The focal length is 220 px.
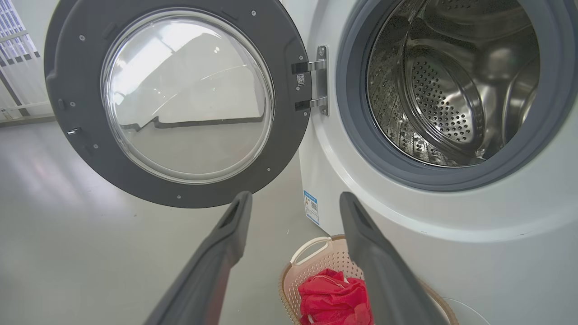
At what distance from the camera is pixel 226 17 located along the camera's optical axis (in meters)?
0.37

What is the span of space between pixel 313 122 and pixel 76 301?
0.82 meters

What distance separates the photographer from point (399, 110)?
0.68 meters

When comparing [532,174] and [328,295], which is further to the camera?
[328,295]

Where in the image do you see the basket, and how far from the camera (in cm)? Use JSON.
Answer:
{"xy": [311, 262], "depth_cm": 52.2}

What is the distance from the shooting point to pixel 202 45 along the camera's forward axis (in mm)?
369

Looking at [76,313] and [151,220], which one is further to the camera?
[151,220]

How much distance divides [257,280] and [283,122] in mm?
428

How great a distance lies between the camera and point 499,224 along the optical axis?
0.29 m

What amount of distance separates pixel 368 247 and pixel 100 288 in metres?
0.85

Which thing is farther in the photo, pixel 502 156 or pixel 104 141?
pixel 104 141

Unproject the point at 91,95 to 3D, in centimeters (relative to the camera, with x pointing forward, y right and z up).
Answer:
(35.9, -32.6, 13.9)

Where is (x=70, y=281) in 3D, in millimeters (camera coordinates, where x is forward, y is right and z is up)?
(653, -670, -318)

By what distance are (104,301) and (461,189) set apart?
87.8cm

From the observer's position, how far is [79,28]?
316 millimetres

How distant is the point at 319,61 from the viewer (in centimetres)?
45.7

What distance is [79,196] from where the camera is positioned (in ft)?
3.54

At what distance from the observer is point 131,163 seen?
0.42m
